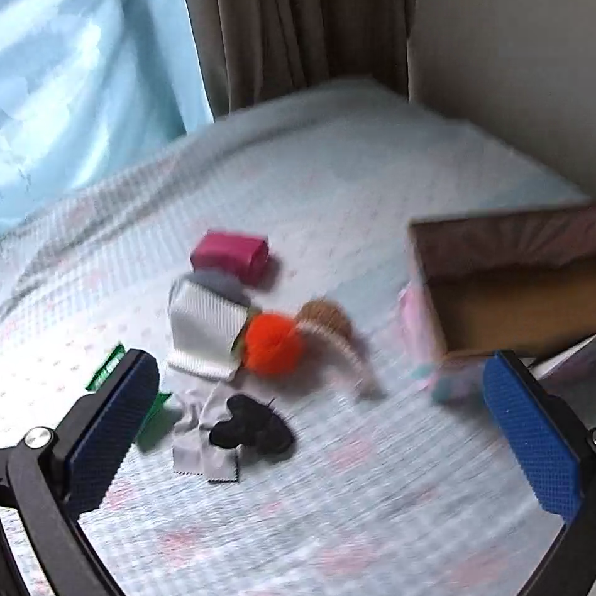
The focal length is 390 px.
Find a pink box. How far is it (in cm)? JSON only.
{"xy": [238, 254], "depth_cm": 50.2}
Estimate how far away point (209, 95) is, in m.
0.891
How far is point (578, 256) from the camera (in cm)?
41.8
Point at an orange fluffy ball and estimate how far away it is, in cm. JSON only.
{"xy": [273, 344], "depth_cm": 38.5}
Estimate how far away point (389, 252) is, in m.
0.515
